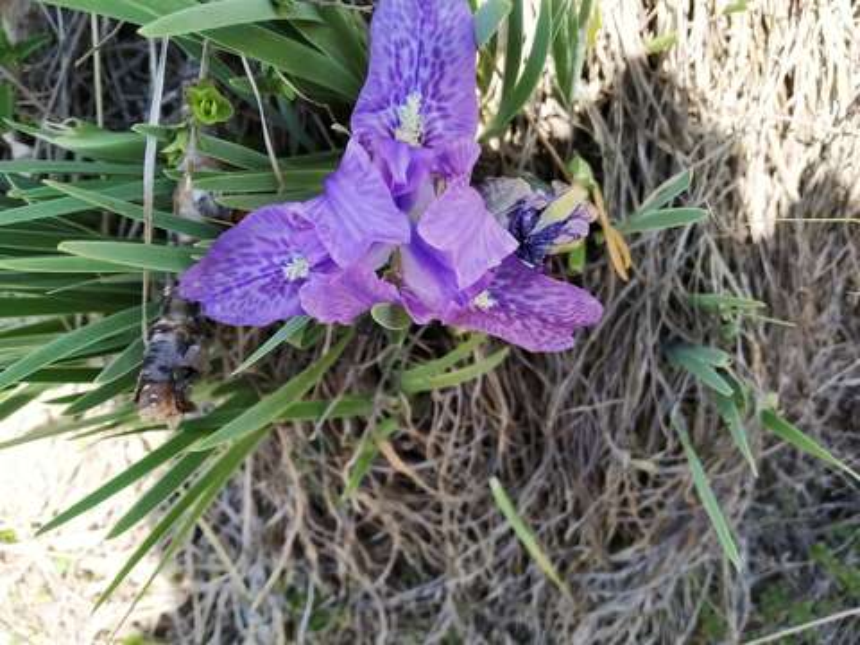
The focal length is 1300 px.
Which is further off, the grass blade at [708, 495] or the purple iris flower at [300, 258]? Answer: grass blade
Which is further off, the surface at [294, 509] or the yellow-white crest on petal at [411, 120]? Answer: surface at [294, 509]
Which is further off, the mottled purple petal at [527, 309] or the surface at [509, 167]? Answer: surface at [509, 167]
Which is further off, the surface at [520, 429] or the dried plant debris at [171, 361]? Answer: surface at [520, 429]
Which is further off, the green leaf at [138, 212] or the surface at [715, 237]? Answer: surface at [715, 237]
